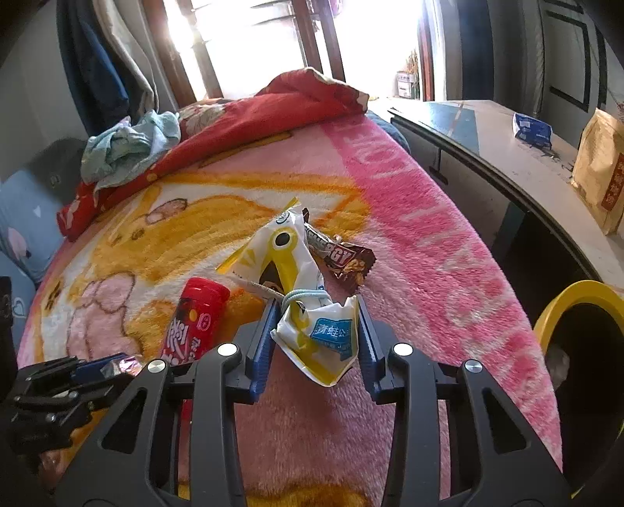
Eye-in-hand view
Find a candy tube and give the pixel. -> (195,320)
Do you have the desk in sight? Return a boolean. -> true
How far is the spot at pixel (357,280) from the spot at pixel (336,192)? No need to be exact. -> 103 mm
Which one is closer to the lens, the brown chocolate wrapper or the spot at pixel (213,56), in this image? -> the brown chocolate wrapper
